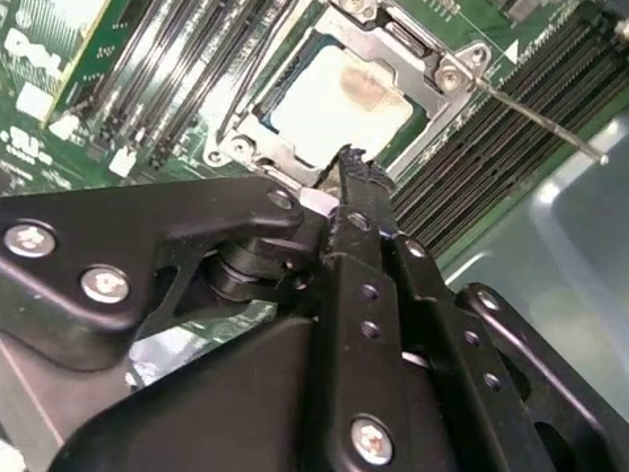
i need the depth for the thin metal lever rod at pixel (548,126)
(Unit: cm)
20.5 centimetres
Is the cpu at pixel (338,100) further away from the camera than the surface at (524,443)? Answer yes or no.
yes
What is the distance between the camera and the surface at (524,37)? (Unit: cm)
18.7 centimetres
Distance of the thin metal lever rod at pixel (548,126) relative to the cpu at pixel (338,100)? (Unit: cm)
8.5 centimetres
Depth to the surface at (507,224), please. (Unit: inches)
9.1 inches
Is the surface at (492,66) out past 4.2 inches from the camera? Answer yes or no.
yes
